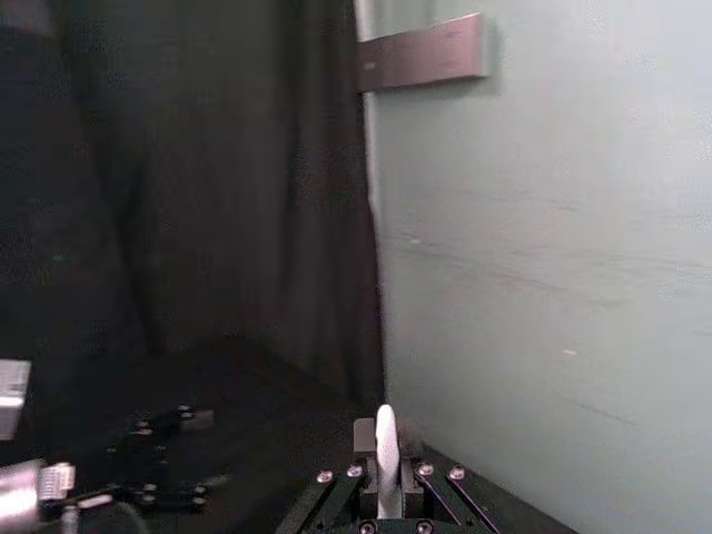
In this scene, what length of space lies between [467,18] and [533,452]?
2.522 ft

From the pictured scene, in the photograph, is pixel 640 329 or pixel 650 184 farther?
pixel 640 329

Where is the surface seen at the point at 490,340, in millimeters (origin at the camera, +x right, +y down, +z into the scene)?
(256, 140, 834)

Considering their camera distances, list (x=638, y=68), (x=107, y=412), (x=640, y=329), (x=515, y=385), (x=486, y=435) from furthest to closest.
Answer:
(x=486, y=435) > (x=515, y=385) > (x=107, y=412) > (x=640, y=329) > (x=638, y=68)

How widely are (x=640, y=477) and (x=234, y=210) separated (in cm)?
84.4

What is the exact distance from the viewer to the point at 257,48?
79.7 cm

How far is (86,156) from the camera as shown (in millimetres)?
700

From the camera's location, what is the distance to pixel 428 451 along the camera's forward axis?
1.877 feet

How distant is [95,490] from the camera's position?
0.386 metres

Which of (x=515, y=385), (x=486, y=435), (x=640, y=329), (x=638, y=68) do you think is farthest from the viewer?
(x=486, y=435)

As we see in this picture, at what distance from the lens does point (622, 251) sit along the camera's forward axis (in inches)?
24.83

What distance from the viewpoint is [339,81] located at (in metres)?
0.853

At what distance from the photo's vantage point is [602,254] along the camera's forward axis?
651 mm

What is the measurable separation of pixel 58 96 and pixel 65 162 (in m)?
0.099

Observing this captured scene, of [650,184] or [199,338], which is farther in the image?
[199,338]

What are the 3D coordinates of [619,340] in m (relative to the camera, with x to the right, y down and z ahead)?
(0.403, 0.113, 0.665)

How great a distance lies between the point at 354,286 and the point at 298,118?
369 mm

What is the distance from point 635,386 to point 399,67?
65.3 cm

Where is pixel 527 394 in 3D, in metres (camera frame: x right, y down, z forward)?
(0.317, 0.234, 0.802)

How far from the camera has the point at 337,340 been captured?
1.019 meters

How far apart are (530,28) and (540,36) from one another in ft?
0.068

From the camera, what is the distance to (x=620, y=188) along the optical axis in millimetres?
613

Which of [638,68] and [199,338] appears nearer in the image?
[638,68]
